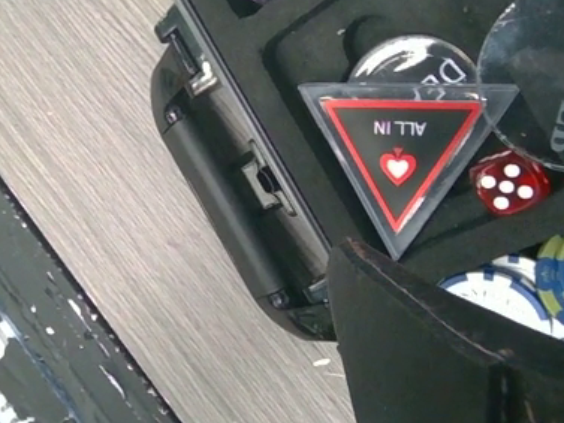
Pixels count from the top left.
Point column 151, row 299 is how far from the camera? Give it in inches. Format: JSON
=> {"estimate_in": 14}
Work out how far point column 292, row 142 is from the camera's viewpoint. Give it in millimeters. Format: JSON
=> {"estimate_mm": 242}
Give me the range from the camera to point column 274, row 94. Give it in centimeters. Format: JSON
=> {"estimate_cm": 24}
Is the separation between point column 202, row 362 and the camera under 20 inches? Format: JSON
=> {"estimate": true}
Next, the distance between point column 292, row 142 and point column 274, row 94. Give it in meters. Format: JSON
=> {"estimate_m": 0.02}
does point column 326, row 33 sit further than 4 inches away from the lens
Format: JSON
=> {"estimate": true}
